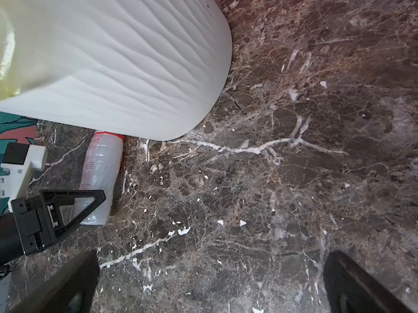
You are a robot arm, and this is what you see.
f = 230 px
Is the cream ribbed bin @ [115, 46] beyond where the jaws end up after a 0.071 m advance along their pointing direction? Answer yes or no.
yes
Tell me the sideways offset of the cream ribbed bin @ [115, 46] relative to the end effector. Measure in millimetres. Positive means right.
-75
